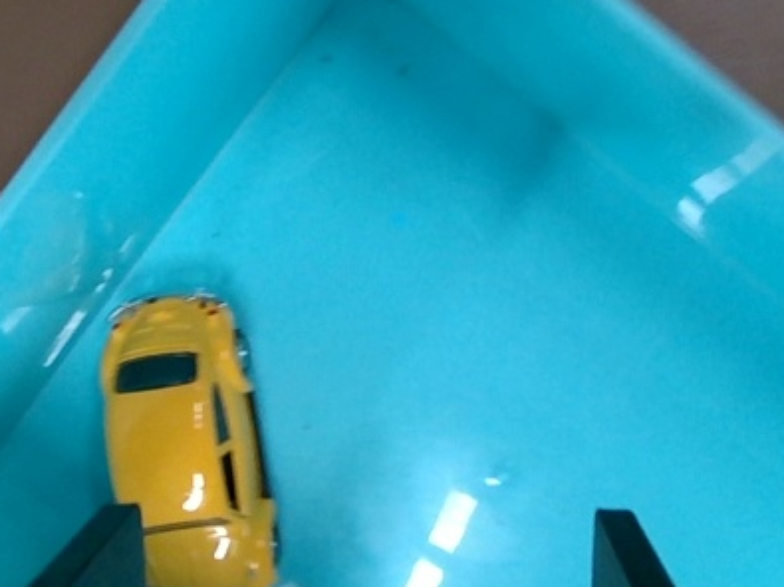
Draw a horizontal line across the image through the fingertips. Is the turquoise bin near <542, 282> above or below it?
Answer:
above
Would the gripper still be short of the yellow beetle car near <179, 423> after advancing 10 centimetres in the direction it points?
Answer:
no
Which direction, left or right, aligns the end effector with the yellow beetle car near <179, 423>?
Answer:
left
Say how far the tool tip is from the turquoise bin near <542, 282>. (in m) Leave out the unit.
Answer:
0.131
